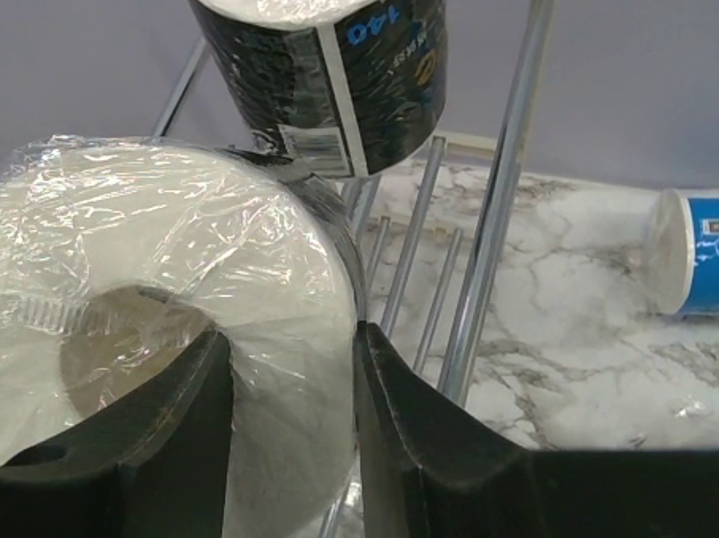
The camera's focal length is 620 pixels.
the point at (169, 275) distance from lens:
13.2 centimeters
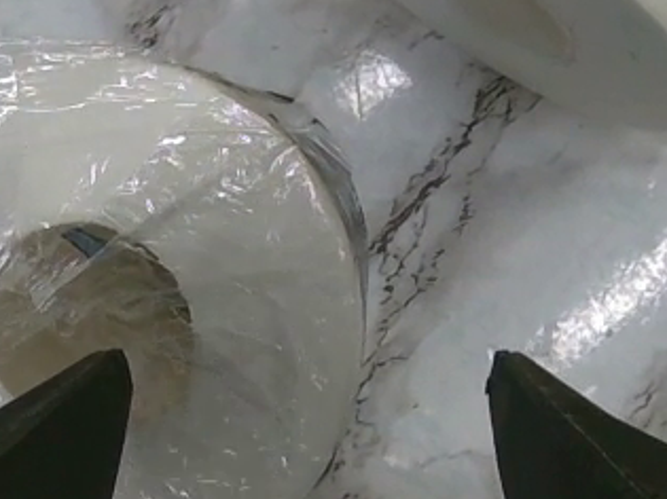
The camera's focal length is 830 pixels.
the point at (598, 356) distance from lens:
26.0 centimeters
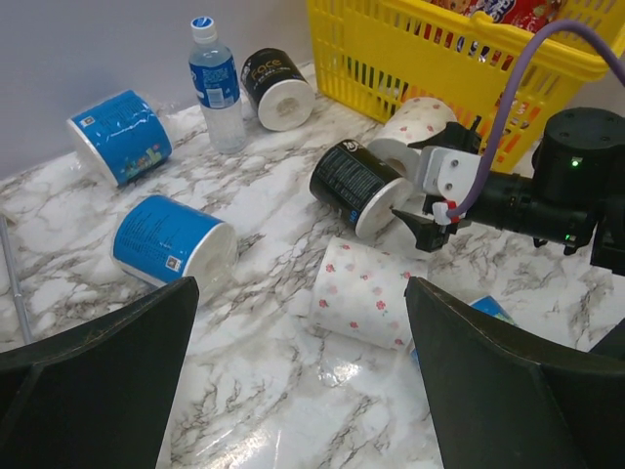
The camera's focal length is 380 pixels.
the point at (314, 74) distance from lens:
77.9 centimeters
